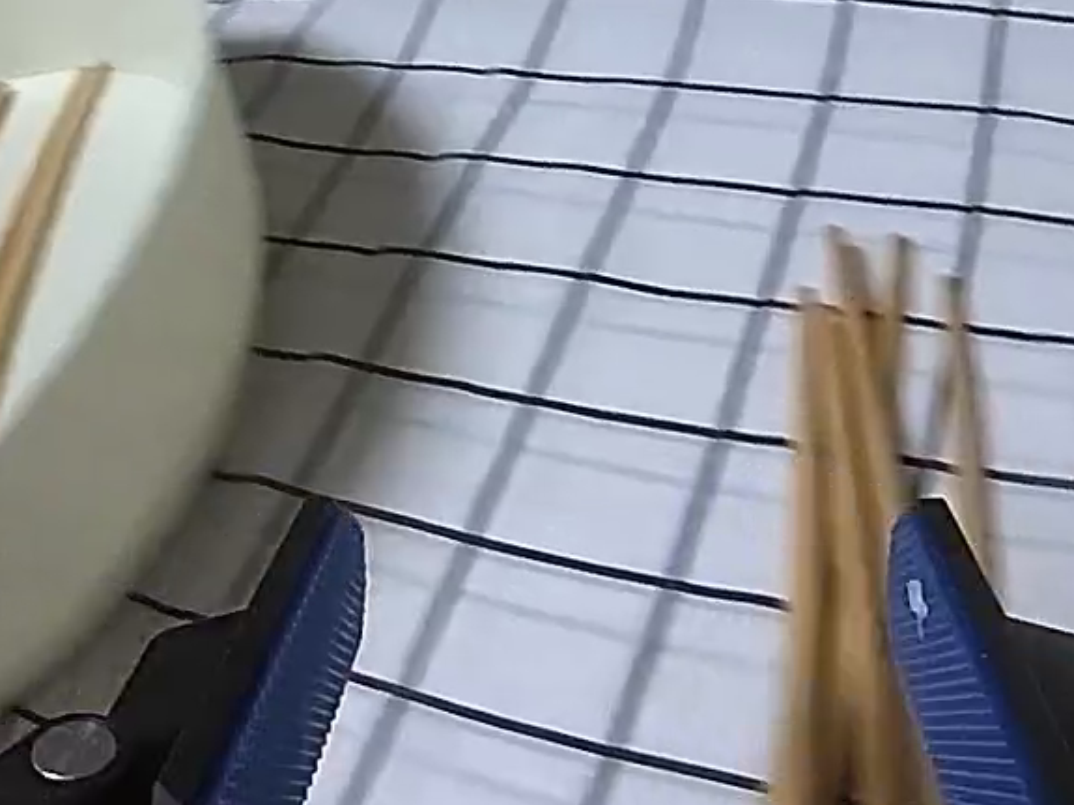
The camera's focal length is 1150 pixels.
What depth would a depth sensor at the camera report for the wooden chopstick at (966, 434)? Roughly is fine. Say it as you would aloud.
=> Two hundred forty-one millimetres
